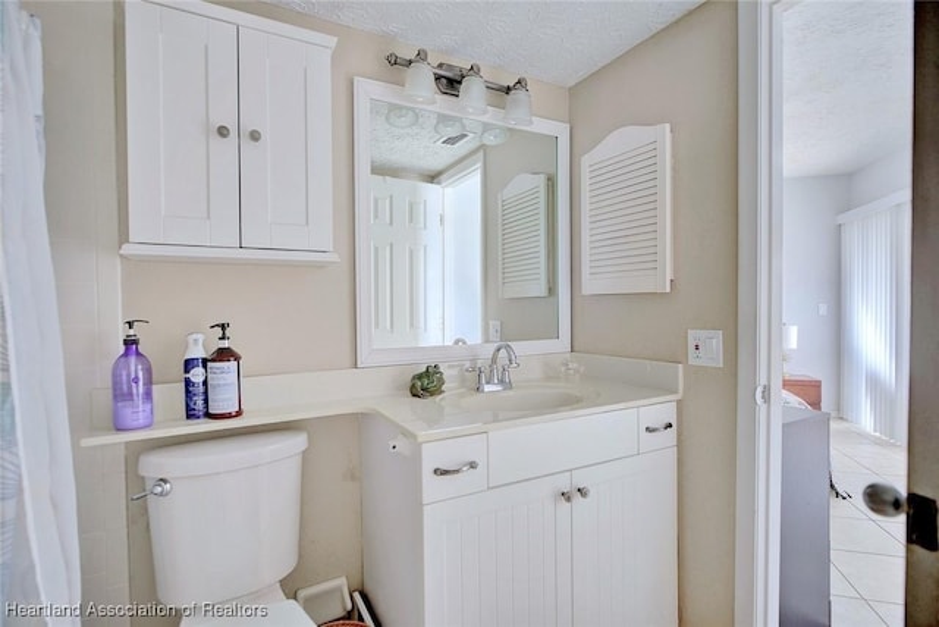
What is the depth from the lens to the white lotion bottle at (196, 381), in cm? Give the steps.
Edge pixels: (194, 332), (195, 419)
True span parallel to the image plane ~ 23.9 cm
Span in pixels = sqrt((195 - 194)**2 + (419 - 332)**2) = 87 px
Focal length ~ 440 px
Depth = focal length * true span / span in pixels = 440 * 23.9 / 87 = 120.9 cm
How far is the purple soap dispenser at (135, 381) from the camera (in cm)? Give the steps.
Edge pixels: (130, 319), (133, 430)
True span parallel to the image plane ~ 28.4 cm
Span in pixels = sqrt((133 - 130)**2 + (430 - 319)**2) = 111 px
Depth = focal length * true span / span in pixels = 440 * 28.4 / 111 = 112.6 cm
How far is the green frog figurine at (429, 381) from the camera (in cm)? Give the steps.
Edge pixels: (410, 381), (445, 381)
True span parallel to the image plane ~ 12.2 cm
Span in pixels = 445 - 410 = 35 px
Depth = focal length * true span / span in pixels = 440 * 12.2 / 35 = 153.4 cm
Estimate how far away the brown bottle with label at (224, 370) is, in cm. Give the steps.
Edge pixels: (223, 322), (226, 418)
True span parallel to the image plane ~ 26.8 cm
Span in pixels = sqrt((226 - 223)**2 + (418 - 322)**2) = 96 px
Depth = focal length * true span / span in pixels = 440 * 26.8 / 96 = 122.8 cm
